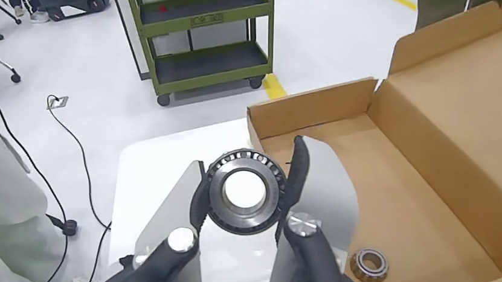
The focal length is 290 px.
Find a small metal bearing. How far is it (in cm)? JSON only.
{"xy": [369, 265], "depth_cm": 31.1}
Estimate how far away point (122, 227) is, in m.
0.397
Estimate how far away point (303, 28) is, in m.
2.026
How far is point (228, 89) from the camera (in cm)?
165.9
